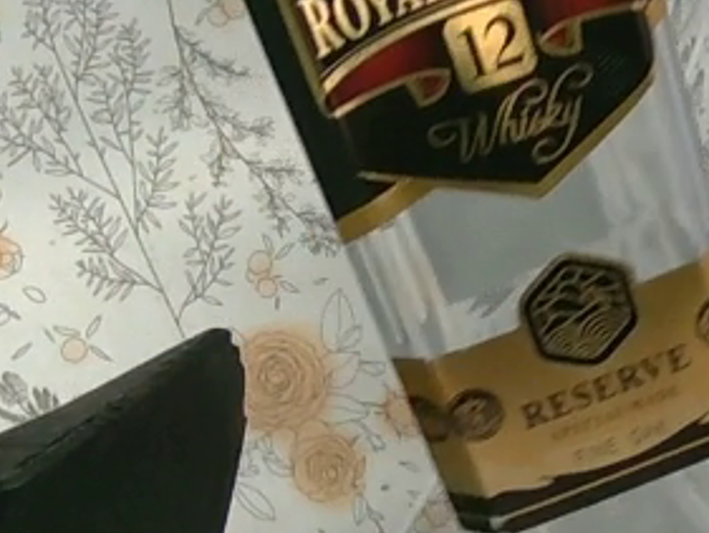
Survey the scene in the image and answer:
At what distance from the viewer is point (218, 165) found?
0.414 metres

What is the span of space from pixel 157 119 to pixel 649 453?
0.950ft

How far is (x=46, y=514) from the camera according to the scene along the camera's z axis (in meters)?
0.096

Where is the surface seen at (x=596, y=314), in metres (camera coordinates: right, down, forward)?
(0.040, 0.008, 0.160)

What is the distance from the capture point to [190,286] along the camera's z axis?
412mm

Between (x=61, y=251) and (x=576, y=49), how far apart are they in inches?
11.68

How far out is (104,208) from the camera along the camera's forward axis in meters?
0.408

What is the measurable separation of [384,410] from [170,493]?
0.300 metres

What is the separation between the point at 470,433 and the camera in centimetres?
16.6

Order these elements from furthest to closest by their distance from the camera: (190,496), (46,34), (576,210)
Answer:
1. (46,34)
2. (576,210)
3. (190,496)

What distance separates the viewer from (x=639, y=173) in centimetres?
15.4

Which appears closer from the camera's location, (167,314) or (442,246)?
(442,246)

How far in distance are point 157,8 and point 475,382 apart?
294 mm

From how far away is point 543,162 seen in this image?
0.504ft

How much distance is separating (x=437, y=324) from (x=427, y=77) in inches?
1.57

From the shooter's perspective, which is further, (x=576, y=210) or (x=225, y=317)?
(x=225, y=317)

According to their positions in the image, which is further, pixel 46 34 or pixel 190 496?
pixel 46 34

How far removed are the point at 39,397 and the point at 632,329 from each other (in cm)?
29.6

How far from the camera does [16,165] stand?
0.404m

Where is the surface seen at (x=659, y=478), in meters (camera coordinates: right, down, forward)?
(0.054, 0.038, 0.171)

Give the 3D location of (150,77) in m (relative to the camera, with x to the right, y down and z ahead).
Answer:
(-0.080, -0.076, 0.411)

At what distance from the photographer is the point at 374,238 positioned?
0.521ft

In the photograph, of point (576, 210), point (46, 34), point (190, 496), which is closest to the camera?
point (190, 496)
